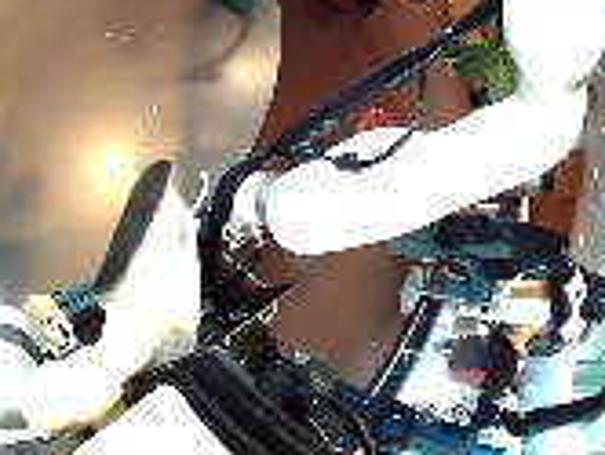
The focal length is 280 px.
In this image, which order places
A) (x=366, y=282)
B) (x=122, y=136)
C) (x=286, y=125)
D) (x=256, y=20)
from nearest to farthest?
1. (x=122, y=136)
2. (x=256, y=20)
3. (x=286, y=125)
4. (x=366, y=282)

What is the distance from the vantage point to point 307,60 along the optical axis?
5.085 ft

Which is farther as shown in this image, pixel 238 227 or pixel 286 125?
pixel 286 125

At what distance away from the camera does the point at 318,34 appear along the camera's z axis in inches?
62.37

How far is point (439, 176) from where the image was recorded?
0.277 metres

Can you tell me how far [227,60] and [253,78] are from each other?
0.063 meters

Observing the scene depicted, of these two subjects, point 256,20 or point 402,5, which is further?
point 402,5

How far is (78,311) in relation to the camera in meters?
0.373

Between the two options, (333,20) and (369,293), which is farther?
(369,293)

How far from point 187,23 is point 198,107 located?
0.481ft

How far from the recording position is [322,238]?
0.355 m

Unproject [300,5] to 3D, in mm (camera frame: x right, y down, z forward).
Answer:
(7, -1445, 1426)

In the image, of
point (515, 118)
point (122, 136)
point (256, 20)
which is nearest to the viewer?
point (515, 118)

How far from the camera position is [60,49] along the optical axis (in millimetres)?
225

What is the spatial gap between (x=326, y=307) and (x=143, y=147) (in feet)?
6.209

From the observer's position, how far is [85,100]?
27.3 cm

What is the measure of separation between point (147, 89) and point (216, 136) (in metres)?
0.137

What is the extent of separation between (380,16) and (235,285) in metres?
2.889

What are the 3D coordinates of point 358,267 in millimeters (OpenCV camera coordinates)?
(457, 338, 2307)

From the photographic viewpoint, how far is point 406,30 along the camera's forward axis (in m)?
2.628

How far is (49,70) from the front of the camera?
22.5 cm

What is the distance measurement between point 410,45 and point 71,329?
3.690 metres

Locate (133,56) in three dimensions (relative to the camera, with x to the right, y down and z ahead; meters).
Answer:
(-0.248, -0.231, 0.299)
